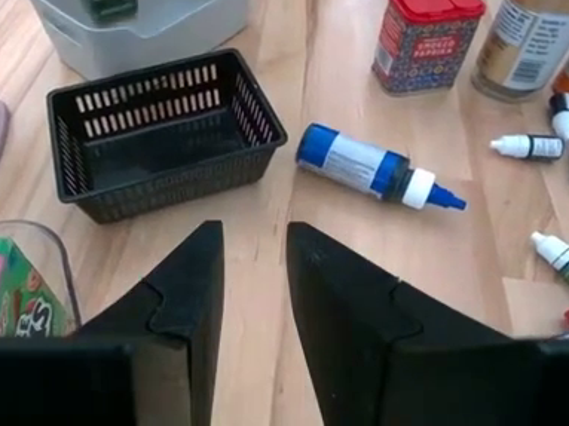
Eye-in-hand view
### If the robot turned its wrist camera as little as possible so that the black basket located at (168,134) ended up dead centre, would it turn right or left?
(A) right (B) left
B

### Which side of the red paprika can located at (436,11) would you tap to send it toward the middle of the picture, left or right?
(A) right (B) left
A

